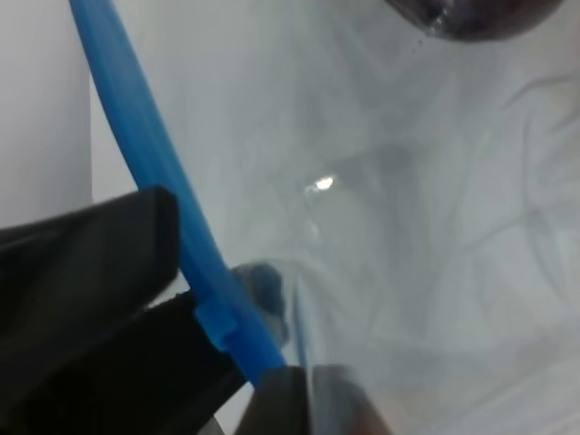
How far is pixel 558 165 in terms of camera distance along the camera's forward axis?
0.773ft

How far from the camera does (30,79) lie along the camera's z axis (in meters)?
0.713

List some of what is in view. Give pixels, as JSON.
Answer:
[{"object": "strip", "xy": [127, 102]}, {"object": "crinkly bag", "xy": [423, 206]}]

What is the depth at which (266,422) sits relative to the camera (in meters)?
0.097

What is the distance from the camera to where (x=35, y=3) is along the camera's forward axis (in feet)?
2.193

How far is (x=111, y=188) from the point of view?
28.75 inches
